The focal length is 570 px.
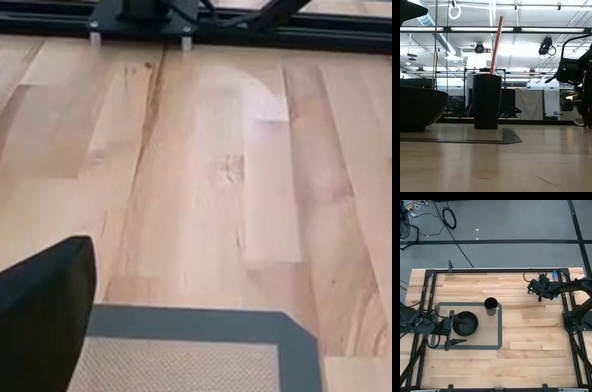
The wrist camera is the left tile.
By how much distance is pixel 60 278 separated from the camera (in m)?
0.09

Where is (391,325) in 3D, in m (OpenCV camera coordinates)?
(0.130, 0.086, 0.374)

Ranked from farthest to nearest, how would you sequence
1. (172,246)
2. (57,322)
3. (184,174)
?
(184,174) > (172,246) > (57,322)

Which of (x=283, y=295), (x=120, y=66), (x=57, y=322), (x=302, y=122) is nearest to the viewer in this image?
(x=57, y=322)

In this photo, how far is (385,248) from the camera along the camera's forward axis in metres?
0.43

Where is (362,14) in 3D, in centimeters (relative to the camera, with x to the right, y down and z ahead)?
(22.3, -24.2, 73.6)

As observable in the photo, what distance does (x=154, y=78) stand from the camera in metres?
0.63

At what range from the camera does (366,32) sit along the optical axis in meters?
0.70

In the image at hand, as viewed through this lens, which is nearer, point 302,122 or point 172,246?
point 172,246

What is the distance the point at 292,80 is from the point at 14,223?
13.49 inches

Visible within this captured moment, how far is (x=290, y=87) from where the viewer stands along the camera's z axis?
0.62 meters

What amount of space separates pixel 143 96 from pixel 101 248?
0.22 meters

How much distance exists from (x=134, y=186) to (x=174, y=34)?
0.27m

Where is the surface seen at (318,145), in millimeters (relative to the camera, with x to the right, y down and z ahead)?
(117, -48, 536)

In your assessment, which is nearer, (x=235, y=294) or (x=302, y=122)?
(x=235, y=294)

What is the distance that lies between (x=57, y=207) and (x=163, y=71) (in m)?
0.24

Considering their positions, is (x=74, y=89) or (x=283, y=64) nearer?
(x=74, y=89)

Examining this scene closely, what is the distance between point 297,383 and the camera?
342 millimetres

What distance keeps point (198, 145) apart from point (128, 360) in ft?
0.77

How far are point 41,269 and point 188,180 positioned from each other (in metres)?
0.40

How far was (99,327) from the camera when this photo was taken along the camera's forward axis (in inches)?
14.77

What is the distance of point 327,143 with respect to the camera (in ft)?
1.77

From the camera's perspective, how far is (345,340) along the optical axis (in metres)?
0.37
